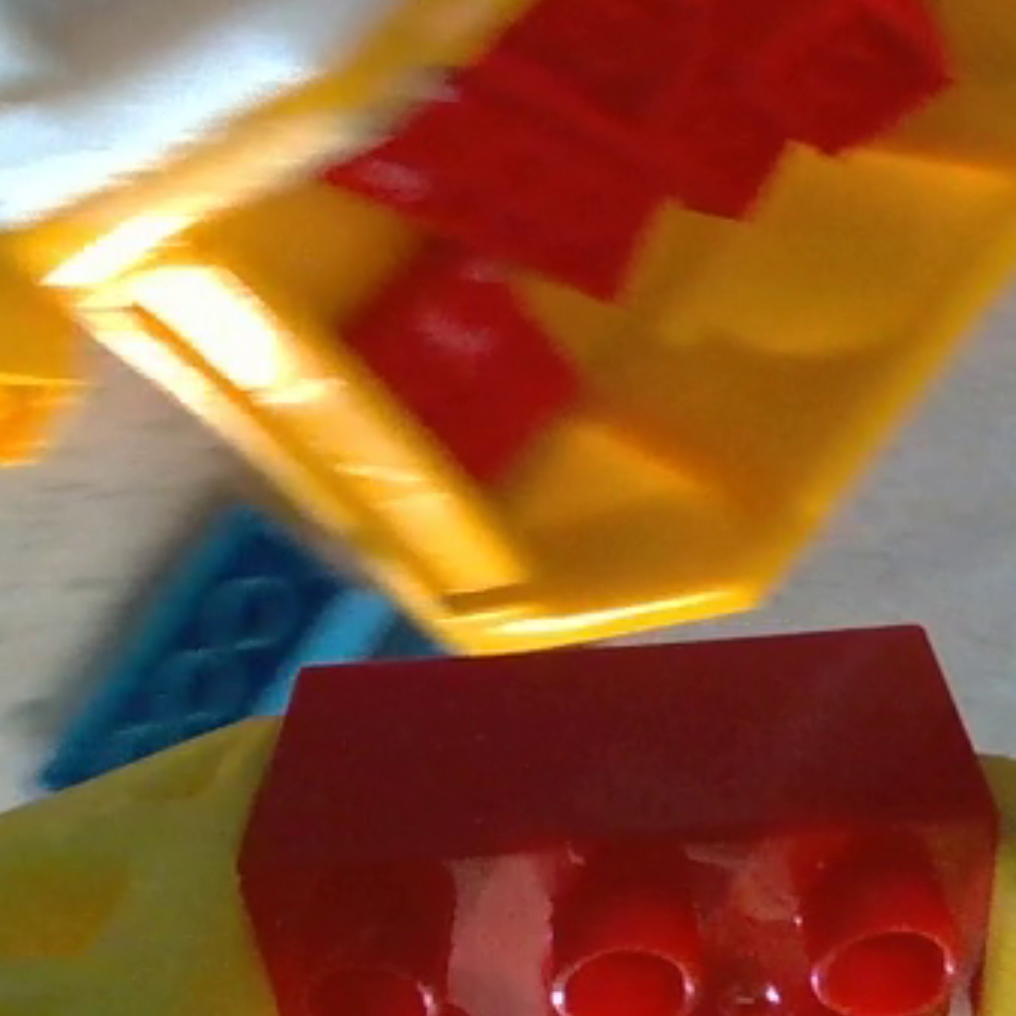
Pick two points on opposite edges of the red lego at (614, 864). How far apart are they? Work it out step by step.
Actual size ≈ 4.7 cm
Opposite edges: (241, 864), (990, 864)
Size in pixels = 990 − 241 = 749 px
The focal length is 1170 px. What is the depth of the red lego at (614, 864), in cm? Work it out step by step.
Depth = focal length × actual size / size in pixels = 1170 × 4.7 / 749 = 7.3 cm
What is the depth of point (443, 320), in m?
0.226
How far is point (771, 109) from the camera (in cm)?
24.6
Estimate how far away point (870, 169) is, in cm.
26.3
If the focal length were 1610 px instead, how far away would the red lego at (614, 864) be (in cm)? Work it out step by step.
Depth = focal length × actual size / size in pixels = 1610 × 4.7 / 749 = 10.1 cm
